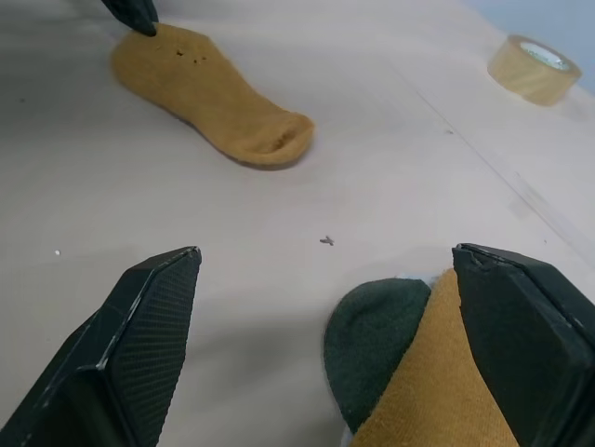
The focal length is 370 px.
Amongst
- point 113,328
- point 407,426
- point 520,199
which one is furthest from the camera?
point 520,199

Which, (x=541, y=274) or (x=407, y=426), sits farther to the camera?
(x=407, y=426)

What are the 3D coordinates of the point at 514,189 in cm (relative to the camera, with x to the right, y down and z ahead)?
(19.8, -2.9, 32.1)

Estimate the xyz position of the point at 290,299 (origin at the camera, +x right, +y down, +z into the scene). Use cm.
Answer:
(0.0, 3.9, 18.6)

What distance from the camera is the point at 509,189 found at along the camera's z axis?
0.318 meters

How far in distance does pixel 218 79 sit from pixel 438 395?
243 millimetres

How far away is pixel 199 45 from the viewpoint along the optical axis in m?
0.278

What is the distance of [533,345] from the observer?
6.5cm

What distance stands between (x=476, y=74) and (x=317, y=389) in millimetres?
490

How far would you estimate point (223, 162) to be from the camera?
0.236 m

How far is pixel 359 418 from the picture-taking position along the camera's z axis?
0.499 ft

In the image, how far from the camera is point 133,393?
0.205ft

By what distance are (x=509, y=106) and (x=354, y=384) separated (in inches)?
16.88

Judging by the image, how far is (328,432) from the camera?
0.149m

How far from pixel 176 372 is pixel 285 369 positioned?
0.089 metres

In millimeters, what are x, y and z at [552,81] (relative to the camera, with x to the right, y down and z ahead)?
(328, -177, 452)

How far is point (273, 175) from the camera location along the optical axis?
9.47 inches

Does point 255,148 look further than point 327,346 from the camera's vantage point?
Yes

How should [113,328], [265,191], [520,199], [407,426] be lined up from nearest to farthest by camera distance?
[113,328] < [407,426] < [265,191] < [520,199]

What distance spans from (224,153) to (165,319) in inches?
7.02

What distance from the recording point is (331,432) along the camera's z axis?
0.491 feet

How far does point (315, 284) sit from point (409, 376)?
0.065 m

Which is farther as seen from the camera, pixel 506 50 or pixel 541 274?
pixel 506 50
